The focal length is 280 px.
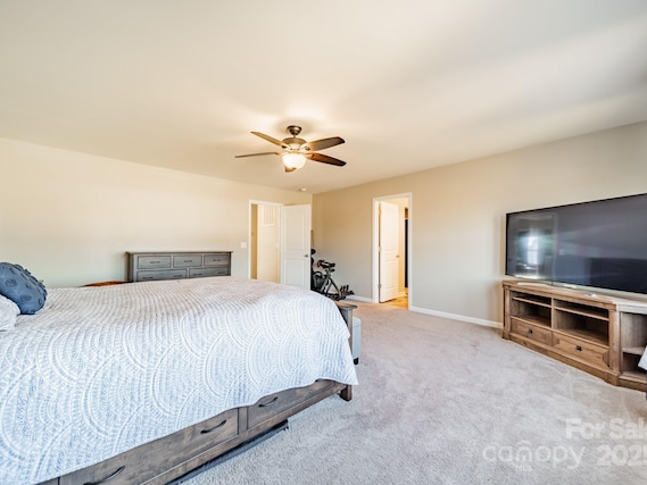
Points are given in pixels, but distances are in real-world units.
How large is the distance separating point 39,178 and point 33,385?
12.6 feet

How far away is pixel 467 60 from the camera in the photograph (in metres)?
1.86

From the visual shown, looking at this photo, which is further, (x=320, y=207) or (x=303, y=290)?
(x=320, y=207)

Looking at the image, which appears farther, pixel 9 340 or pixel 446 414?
pixel 446 414

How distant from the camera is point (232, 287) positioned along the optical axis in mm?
2230

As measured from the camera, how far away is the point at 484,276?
3969mm

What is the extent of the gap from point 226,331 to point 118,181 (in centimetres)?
382

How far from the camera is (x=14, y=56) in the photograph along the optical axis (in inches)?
70.6

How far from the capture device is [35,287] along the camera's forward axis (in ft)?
4.96

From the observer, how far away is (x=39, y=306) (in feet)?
4.65

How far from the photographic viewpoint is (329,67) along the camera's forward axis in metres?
1.92

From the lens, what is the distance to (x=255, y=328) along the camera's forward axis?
157cm

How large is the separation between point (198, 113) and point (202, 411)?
8.02ft

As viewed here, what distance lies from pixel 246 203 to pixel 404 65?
4155 millimetres

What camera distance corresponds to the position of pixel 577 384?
233 centimetres

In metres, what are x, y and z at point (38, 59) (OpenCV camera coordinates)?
(-1.92, -1.23, 1.83)

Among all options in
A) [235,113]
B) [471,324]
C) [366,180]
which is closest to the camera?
[235,113]

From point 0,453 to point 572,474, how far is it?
2458mm

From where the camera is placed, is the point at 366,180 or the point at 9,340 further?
the point at 366,180

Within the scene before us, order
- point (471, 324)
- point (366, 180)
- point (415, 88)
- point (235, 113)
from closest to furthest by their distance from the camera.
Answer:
point (415, 88)
point (235, 113)
point (471, 324)
point (366, 180)

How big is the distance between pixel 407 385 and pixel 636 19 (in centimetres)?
272

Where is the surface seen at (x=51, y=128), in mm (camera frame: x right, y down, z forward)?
(-2938, -1227, 2939)

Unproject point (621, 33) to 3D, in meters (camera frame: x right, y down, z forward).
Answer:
(1.74, -1.23, 1.65)
